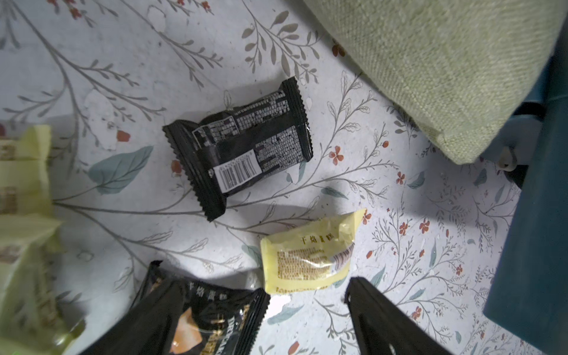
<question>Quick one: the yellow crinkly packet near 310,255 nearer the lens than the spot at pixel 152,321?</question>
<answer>no</answer>
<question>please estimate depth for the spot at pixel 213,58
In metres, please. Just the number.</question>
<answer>0.117</answer>
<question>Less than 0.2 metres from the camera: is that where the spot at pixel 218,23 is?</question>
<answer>yes</answer>
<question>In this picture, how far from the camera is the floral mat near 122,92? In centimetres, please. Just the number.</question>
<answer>10.1</answer>
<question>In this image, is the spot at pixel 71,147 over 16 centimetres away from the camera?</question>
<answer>no</answer>
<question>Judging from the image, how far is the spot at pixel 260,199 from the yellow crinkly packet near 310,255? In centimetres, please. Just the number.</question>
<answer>4.7</answer>
